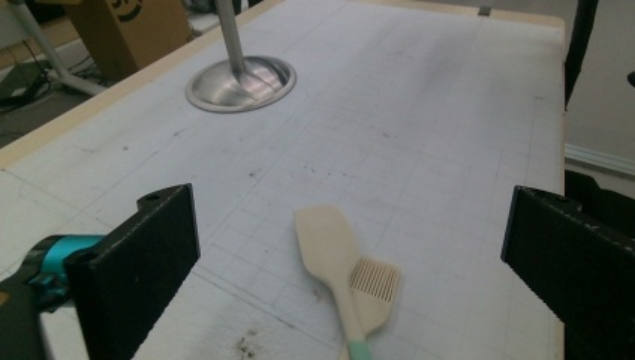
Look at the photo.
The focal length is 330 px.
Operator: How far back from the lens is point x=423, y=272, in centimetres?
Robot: 23.5 cm from the camera.
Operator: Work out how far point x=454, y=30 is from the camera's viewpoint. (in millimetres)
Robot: That's 531 mm.
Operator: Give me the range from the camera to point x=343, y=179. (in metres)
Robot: I'd say 0.305 m.
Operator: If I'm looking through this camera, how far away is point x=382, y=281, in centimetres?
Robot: It's 22.8 cm away.
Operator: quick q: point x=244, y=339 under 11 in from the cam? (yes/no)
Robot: yes
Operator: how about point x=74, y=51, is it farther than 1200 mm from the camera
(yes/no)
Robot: yes
